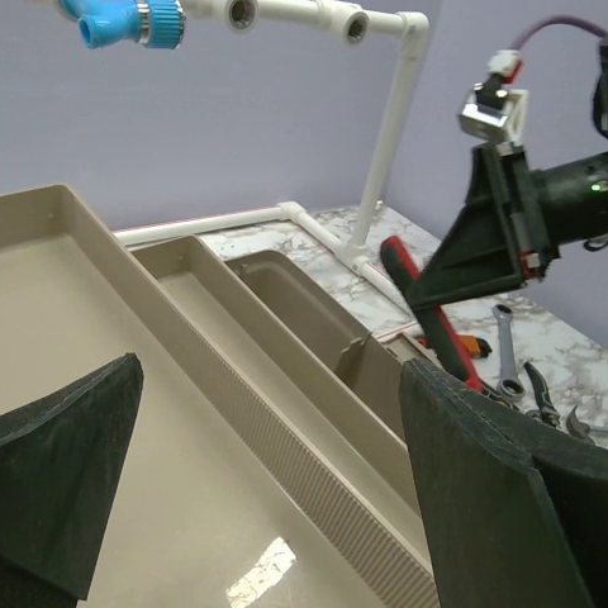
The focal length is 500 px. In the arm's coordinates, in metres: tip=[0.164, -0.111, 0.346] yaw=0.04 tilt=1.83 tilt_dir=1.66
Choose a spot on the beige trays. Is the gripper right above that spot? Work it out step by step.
Beige trays: pixel (37, 331)
Spot straight below the gripper: (232, 576)
Offset right in the picture ≈ -0.134 m
Offset up in the picture ≈ 0.127 m
Picture right, in the arm's axes = (cos(yaw), sin(yaw)) = (cos(0.04), sin(0.04)) = (0.999, 0.040)
Picture up, in the arm's axes = (-sin(yaw), cos(yaw)) = (-0.040, 0.999)
Move = offset right × picture right + offset up × picture up = -0.134 × (0.999, 0.040) + 0.127 × (-0.040, 0.999) = (-0.139, 0.122) m
Goal = tip + move = (0.164, -0.111) + (-0.139, 0.122) = (0.025, 0.011) m
Length of the move = √((-0.139)² + 0.122²) = 0.185 m
Lined up (within 0.02 m)? 0.185 ≥ 0.02, so no
